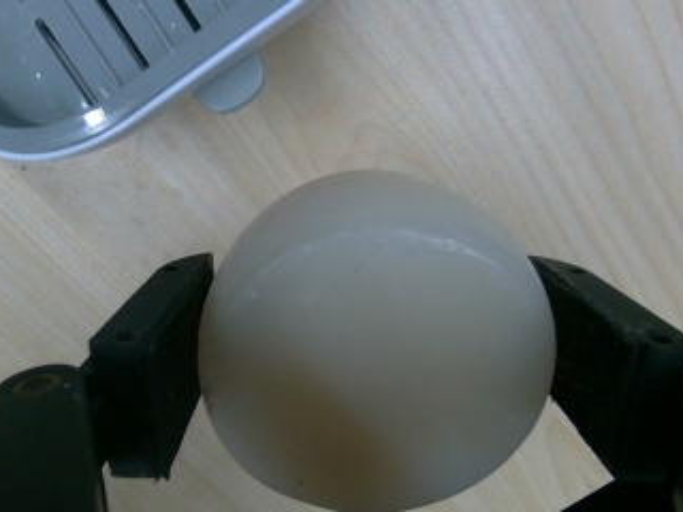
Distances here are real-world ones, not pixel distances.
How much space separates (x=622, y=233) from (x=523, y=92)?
76 mm

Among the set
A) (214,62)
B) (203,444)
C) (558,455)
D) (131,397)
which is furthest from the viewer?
(558,455)

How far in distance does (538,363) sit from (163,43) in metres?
0.120

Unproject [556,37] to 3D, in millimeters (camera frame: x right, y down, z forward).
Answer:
(76, -77, 165)

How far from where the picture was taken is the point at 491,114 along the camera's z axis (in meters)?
0.172

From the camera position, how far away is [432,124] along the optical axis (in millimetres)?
171

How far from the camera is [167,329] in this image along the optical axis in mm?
71

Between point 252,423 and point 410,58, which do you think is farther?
point 410,58

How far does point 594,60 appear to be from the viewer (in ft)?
0.558

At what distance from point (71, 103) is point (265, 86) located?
61 millimetres

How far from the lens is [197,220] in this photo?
6.77 inches

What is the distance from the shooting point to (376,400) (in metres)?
0.080

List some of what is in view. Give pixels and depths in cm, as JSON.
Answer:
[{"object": "pale rounded soap bar", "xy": [376, 342], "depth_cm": 7.6}, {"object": "grey slotted soap dish", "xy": [80, 80], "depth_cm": 12.5}]

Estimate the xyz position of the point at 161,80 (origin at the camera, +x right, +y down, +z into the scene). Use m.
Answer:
(-0.039, -0.038, 0.100)

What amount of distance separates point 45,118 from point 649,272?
9.25 inches

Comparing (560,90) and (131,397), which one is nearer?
(131,397)

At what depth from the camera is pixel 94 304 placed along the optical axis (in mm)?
179

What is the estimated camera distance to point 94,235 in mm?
169
